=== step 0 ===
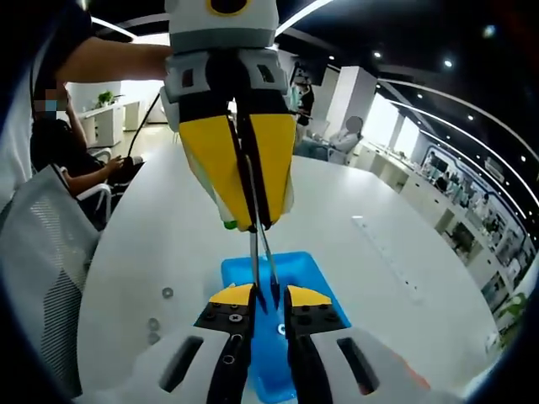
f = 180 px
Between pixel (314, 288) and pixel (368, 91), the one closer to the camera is pixel (314, 288).
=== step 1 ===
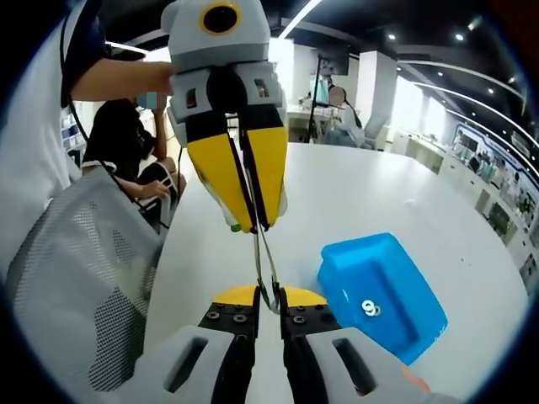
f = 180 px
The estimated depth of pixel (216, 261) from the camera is 0.228 m.
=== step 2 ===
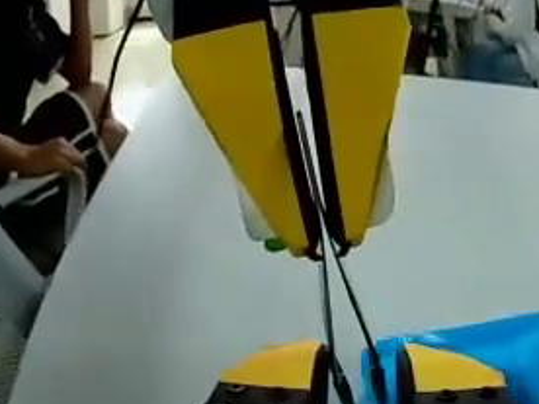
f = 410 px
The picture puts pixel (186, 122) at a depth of 0.517 m.
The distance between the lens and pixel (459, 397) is 0.077 m.
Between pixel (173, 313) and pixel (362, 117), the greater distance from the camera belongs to pixel (173, 313).
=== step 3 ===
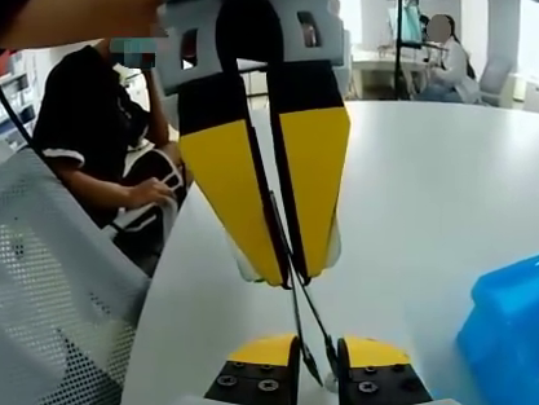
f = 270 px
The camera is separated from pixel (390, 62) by 1.715 m.
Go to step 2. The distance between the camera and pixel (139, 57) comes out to 3.051 m.
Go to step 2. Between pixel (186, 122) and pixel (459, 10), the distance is 1.991 m.
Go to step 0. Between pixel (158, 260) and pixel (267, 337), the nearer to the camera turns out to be pixel (267, 337).
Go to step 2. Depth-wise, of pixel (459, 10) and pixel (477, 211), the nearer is pixel (477, 211).
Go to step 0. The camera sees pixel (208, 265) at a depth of 0.237 m.
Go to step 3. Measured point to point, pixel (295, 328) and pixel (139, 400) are 0.119 m apart.
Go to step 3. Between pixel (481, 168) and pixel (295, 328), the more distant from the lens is pixel (481, 168).
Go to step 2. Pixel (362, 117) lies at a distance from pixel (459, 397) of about 0.064 m.
